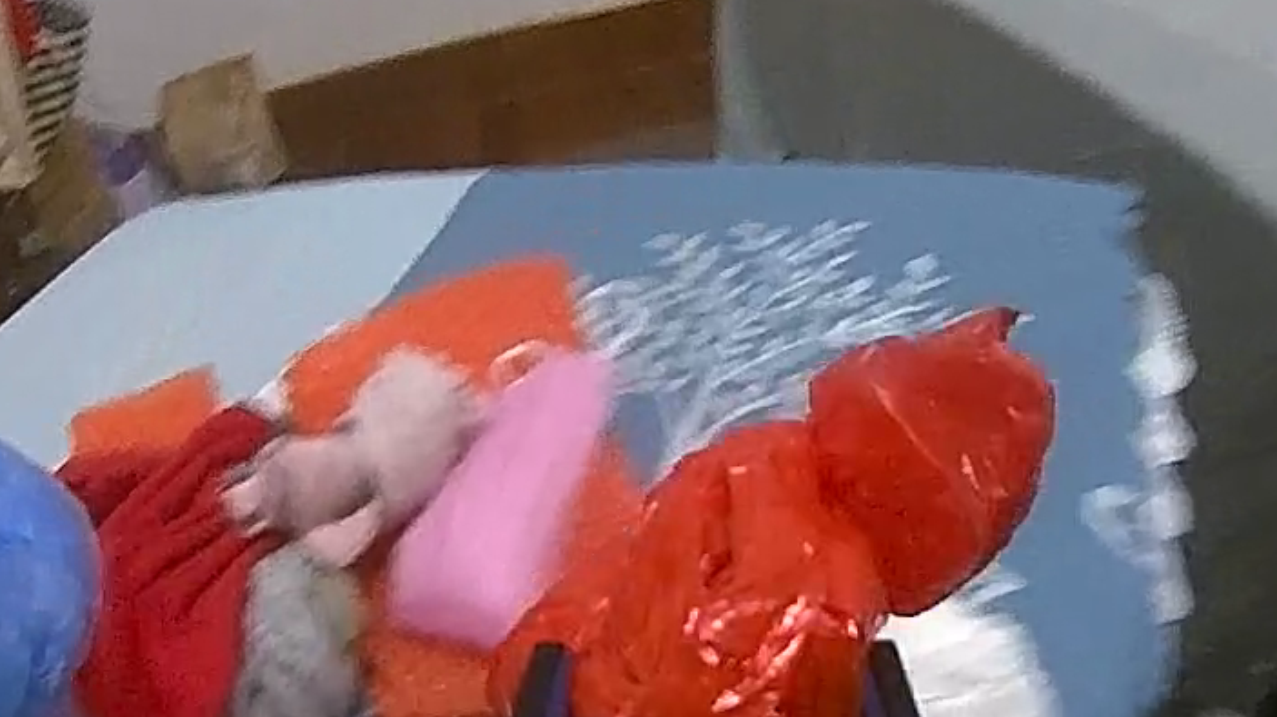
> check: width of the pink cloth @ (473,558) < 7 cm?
Yep
